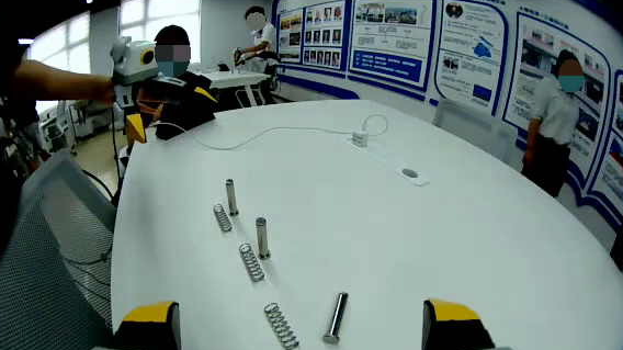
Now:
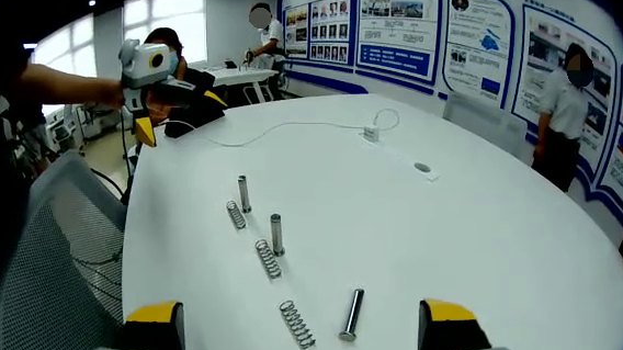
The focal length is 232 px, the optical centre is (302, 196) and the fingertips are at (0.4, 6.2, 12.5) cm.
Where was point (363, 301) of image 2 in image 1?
[347, 304]
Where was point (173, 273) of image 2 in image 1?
[162, 275]
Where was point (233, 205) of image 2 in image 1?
[219, 208]
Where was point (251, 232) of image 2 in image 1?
[238, 235]
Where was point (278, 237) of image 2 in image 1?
[263, 240]
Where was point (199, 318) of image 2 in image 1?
[188, 319]
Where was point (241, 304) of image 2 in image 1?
[227, 306]
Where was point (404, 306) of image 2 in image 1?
[392, 310]
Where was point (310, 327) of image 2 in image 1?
[294, 329]
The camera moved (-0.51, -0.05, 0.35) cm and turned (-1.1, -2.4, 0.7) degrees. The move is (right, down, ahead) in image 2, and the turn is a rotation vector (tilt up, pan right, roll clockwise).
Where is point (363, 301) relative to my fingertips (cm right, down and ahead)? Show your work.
Match in image 1: (347, 304)
Lens distortion: small
Without the rotation = (347, 304) rotated by (1.1, 2.4, -0.7) degrees = (358, 299)
Parallax in x = 358 - 363 = -5 px, too small to triangulate
Depth by eye ≈ 22.4 cm
Right of the camera ≈ 6.6 cm
Down from the camera ≈ 11.2 cm
Offset = (right, down, depth) - fingertips = (6.6, 11.2, 22.4) - (0.4, 6.2, 12.5) = (6.2, 5.0, 9.9) cm
Between the fingers? no
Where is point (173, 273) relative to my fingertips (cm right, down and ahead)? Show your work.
Match in image 1: (162, 275)
Lens distortion: too large to triangulate
Depth by eye ≈ 24.3 cm
Right of the camera ≈ -15.8 cm
Down from the camera ≈ 9.5 cm
Offset = (right, down, depth) - fingertips = (-15.8, 9.5, 24.3) - (0.4, 6.2, 12.5) = (-16.2, 3.3, 11.8) cm
Between the fingers? no
